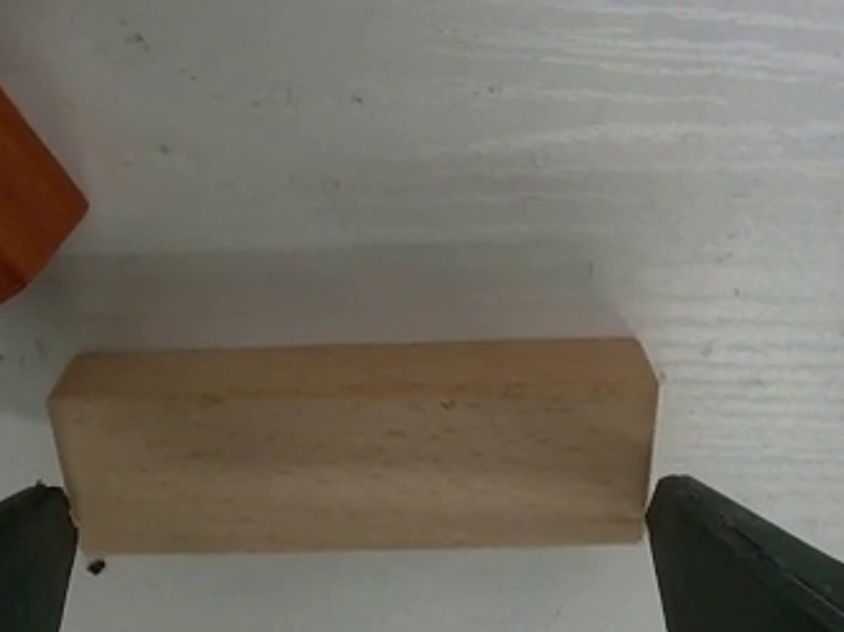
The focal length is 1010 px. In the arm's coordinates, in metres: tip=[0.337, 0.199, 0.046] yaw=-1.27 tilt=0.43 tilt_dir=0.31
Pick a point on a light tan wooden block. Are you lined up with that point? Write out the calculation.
Light tan wooden block: at (409, 442)
Going straight down, the gripper lands at: (361, 484)
Error right in the image ≈ 0.008 m
Error up in the image ≈ 0.008 m
Image right, in the arm's axes = (cos(yaw), sin(yaw)) = (cos(-1.27), sin(-1.27)) = (0.296, -0.955)
Image up, in the arm's axes = (-sin(yaw), cos(yaw)) = (0.955, 0.296)
Move = error right · image right + error up · image up = 0.008 · (0.296, -0.955) + 0.008 · (0.955, 0.296) = (0.010, -0.005) m
New position = tip + move = (0.337, 0.199) + (0.010, -0.005) = (0.347, 0.194) m
Distance to move = √(0.010² + (-0.005)²) = 0.011 m
Lined up (within 0.02 m)? 0.011 < 0.02, so yes
